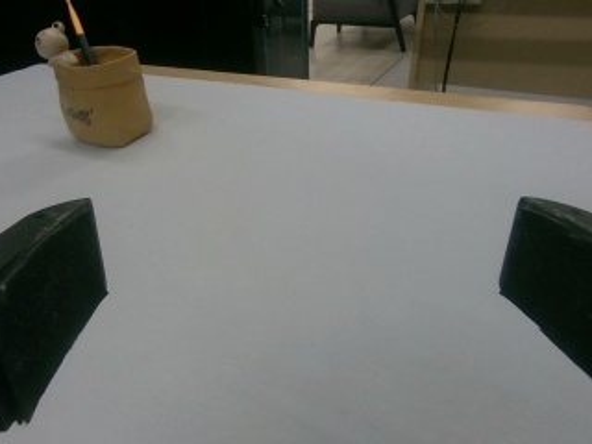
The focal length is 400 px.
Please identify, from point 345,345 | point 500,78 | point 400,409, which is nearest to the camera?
point 400,409

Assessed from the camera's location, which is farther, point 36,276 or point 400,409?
point 400,409

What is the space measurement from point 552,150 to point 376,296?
0.221 m

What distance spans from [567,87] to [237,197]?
4.852 ft

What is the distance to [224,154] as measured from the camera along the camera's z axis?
0.355 meters

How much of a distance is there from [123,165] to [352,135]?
0.207 m

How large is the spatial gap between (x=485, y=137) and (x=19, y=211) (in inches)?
15.08

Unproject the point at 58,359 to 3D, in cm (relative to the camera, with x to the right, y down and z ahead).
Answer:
(-4.3, 2.5, 7.0)

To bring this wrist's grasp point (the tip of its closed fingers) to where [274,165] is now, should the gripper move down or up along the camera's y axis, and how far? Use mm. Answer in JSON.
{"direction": "up", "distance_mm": 53}

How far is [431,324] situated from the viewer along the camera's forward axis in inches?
7.70

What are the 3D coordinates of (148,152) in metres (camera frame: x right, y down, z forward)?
(-0.137, -0.064, 0.366)

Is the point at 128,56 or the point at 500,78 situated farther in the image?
the point at 500,78

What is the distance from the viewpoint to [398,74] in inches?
107.27

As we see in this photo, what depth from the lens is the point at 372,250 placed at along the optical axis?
24.2cm

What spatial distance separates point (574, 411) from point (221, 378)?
0.140m

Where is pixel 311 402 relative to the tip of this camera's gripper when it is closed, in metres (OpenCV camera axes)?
(0.004, 0.068, 0.054)

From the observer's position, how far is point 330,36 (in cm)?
378.2

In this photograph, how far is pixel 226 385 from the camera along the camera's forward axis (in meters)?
0.174

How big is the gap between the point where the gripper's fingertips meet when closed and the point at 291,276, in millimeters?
117

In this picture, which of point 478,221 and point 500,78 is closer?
point 478,221

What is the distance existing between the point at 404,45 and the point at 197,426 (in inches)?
138.71

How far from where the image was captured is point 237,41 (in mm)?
1541

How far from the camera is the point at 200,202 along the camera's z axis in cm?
29.3

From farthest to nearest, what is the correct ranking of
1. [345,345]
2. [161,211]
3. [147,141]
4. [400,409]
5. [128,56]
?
1. [147,141]
2. [128,56]
3. [161,211]
4. [345,345]
5. [400,409]

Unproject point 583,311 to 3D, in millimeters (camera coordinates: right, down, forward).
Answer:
(51, 16, 74)

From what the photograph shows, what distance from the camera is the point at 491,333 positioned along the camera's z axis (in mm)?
189

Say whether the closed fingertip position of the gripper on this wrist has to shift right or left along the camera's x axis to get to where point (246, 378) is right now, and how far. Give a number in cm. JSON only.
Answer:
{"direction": "left", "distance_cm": 2.4}
